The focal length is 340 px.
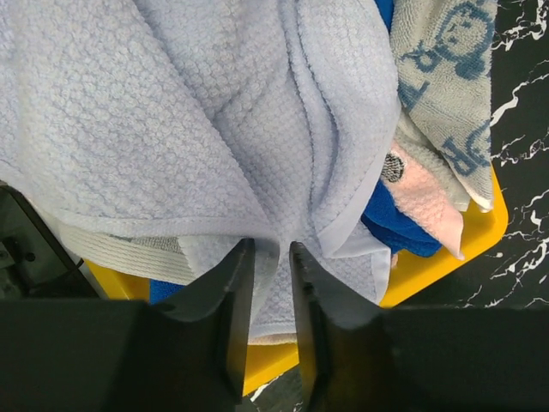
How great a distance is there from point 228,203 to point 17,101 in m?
0.082

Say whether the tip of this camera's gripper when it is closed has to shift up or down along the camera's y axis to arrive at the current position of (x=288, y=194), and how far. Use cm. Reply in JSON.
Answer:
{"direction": "up", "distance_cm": 2.7}

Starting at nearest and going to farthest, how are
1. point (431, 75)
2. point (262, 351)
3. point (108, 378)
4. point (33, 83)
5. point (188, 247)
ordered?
1. point (108, 378)
2. point (33, 83)
3. point (188, 247)
4. point (431, 75)
5. point (262, 351)

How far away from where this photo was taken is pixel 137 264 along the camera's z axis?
0.148 metres

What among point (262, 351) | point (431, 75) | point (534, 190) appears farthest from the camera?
point (534, 190)

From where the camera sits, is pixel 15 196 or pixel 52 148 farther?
pixel 15 196

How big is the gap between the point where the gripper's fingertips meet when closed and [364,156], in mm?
73

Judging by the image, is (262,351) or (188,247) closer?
(188,247)

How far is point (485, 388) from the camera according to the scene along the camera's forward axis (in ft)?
0.097

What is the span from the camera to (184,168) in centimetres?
12.6

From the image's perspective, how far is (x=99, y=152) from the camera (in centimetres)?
11.7

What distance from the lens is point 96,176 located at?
0.392 ft

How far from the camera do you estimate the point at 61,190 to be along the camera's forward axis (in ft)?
0.395

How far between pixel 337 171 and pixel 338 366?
0.429 feet

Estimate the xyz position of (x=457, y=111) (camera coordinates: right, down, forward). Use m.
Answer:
(0.101, -0.055, 0.185)

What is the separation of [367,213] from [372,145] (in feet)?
0.168

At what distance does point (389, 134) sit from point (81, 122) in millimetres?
154

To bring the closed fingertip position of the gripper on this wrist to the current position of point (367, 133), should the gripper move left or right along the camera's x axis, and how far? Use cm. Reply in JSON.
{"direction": "right", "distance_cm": 4.9}

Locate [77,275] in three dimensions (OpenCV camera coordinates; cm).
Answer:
(-13.9, 4.7, 23.3)

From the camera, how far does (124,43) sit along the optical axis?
0.108m

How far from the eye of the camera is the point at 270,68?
14.1cm

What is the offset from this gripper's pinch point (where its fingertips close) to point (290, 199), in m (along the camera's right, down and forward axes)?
(0.009, -0.024, 0.026)

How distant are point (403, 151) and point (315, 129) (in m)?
0.070

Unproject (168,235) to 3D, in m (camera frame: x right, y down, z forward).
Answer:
(-0.042, 0.010, 0.132)

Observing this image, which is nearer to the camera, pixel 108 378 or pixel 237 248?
pixel 108 378

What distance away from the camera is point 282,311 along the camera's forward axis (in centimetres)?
19.0

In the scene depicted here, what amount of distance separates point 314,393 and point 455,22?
18.6 centimetres
